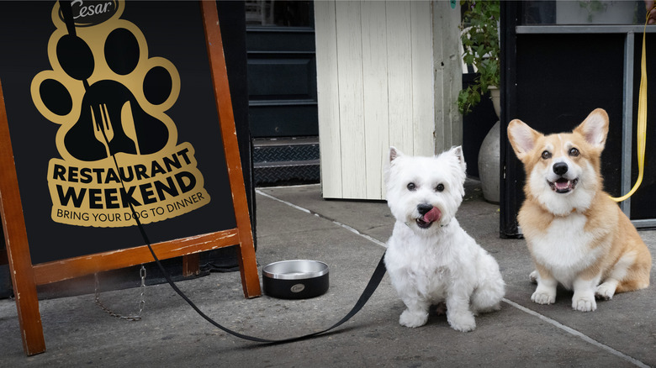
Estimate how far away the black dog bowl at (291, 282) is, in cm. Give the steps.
Edge pixels: (261, 279), (329, 279)
Actual size ≈ 35.2 cm
Apparent size = 329 - 261 = 68 px
Focal length ≈ 630 px
Distance = focal length * actual size / apparent size = 630 * 35.2 / 68 = 326.1 cm
